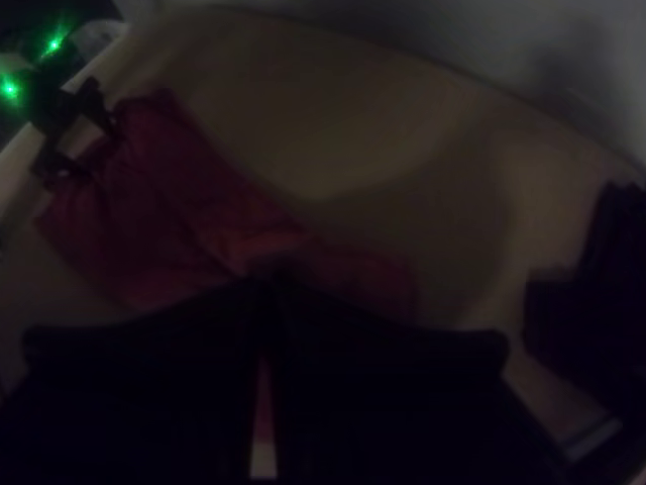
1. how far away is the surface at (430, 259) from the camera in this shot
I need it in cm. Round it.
about 33 cm
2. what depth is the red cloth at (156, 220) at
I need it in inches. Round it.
about 15 in
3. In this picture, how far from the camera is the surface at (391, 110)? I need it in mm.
about 410 mm
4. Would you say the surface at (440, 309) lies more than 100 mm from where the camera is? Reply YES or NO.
YES
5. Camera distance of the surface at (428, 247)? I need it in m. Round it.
about 0.33 m
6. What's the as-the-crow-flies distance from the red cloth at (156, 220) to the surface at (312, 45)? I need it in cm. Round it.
about 36 cm
